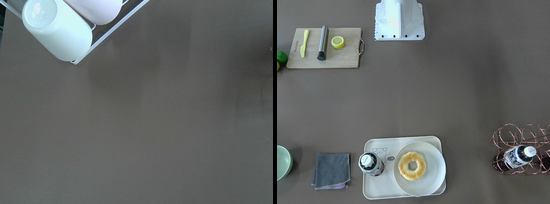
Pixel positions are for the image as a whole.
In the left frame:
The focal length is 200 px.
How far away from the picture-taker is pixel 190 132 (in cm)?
38.3

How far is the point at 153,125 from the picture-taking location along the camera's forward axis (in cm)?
38.9

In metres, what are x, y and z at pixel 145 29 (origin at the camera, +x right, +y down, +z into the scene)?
(0.018, -0.148, 0.398)

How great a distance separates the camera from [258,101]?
0.376 metres

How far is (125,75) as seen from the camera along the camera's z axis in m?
0.398

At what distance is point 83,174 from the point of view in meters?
0.395

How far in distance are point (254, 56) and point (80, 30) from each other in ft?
1.054

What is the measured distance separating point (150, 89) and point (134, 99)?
0.038 m

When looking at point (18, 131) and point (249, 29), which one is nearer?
point (249, 29)

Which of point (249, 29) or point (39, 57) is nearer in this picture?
point (249, 29)

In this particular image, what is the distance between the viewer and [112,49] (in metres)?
0.402

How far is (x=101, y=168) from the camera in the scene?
1.290ft

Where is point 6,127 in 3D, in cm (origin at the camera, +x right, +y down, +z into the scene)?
(-27.0, 5.1, 41.2)

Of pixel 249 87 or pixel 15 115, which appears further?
pixel 15 115

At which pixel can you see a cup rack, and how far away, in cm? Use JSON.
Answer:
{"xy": [114, 28], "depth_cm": 40.1}

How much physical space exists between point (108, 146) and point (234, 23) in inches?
13.54

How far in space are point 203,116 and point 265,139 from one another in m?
0.121

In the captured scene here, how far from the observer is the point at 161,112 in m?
0.389
